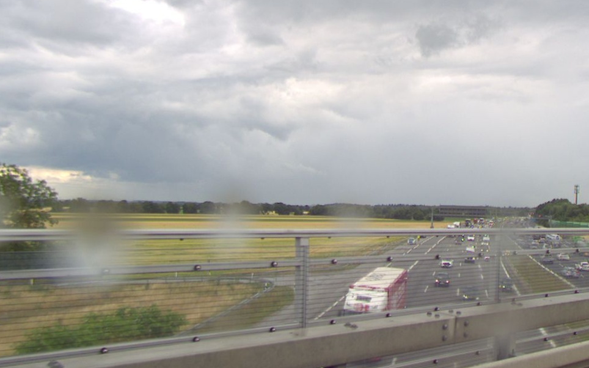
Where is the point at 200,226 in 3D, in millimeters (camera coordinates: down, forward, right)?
(244, 3693, -542)

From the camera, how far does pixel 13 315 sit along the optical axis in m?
55.5

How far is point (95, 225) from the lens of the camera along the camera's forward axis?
325 centimetres

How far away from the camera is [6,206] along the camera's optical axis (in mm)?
75895

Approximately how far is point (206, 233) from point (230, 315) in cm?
4908

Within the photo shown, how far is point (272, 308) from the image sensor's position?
5308cm

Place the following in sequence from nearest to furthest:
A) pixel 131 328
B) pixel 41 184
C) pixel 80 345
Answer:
pixel 80 345 < pixel 131 328 < pixel 41 184

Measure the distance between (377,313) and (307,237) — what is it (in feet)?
110

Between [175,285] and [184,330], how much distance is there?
27905 mm

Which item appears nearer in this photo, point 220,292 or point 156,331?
point 156,331

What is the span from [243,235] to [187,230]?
39 centimetres

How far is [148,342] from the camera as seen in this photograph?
40467 mm

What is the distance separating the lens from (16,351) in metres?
36.0

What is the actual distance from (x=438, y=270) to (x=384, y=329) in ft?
109

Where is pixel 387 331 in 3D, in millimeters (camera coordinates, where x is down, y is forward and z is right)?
(9131, 38202, 5969)

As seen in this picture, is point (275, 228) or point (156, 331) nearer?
point (275, 228)

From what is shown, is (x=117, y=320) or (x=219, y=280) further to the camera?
(x=219, y=280)

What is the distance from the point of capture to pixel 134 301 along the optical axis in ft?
202

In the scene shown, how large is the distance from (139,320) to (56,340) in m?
8.41

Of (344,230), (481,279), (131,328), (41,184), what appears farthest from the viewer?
(41,184)

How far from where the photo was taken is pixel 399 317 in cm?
4730

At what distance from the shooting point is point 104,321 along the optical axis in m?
39.5

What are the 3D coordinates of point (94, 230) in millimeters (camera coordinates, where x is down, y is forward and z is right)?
(240, 3321, -1025)
